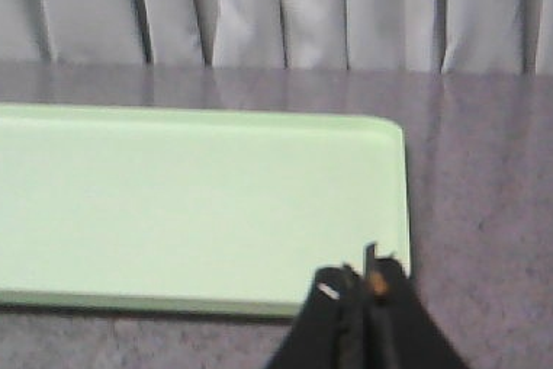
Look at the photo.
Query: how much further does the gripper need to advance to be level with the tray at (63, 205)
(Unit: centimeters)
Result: Roughly 29.8 centimeters.
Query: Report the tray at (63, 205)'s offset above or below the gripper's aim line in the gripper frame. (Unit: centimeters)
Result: Down 13.3 centimeters.
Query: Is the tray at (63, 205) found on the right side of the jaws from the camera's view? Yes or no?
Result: No.
